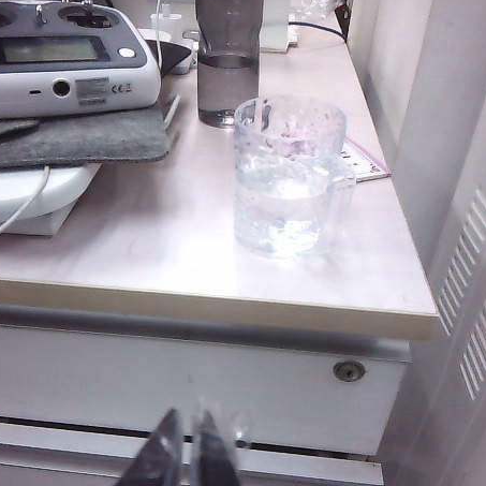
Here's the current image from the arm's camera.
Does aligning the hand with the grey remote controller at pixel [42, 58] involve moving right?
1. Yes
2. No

2

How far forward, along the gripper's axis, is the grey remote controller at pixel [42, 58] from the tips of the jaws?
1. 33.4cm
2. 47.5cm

1

